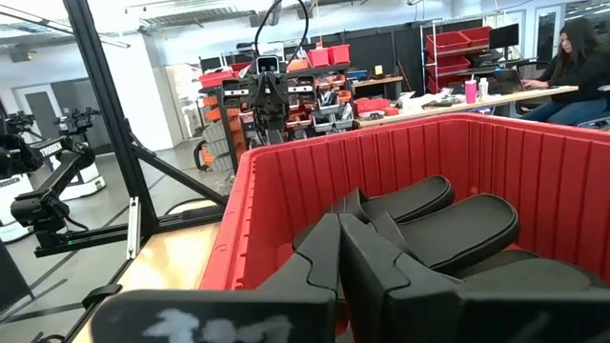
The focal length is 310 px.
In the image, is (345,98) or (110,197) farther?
(110,197)

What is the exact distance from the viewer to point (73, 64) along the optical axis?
4.420 m

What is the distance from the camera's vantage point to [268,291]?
0.057 m

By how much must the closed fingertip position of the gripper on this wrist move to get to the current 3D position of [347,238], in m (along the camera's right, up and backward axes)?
(0.001, 0.000, 0.024)

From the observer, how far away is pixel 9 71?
4.322m

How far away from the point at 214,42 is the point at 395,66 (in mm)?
3012

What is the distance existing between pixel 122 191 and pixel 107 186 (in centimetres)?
61.8

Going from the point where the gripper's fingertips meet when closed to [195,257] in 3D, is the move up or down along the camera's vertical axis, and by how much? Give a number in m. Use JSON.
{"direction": "down", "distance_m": 0.155}

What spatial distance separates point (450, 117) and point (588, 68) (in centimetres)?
283.3

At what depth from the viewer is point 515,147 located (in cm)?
46.1

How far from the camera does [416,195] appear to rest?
447mm

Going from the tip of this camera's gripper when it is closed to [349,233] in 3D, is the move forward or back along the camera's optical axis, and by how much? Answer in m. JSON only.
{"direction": "back", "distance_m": 0.024}

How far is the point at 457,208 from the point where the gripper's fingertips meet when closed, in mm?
346

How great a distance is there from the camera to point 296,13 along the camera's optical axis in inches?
199.44

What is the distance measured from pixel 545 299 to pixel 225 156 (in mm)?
2900

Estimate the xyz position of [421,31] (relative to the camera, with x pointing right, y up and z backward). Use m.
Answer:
(1.764, 2.159, -4.657)

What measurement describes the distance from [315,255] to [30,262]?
3694 mm

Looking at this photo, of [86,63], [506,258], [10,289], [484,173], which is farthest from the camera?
[10,289]

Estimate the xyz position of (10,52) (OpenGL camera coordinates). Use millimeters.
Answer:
(-4150, 1699, -4297)

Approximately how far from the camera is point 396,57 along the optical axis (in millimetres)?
4685

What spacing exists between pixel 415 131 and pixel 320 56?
1843mm

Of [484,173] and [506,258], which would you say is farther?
[484,173]

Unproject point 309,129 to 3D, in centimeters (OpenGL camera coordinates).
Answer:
(2.6, 34.4, -238.4)

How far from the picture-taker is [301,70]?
2.244 metres

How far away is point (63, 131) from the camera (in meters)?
3.794

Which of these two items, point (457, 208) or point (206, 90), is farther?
point (206, 90)

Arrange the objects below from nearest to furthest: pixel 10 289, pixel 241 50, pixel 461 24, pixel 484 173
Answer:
pixel 484 173 < pixel 10 289 < pixel 241 50 < pixel 461 24
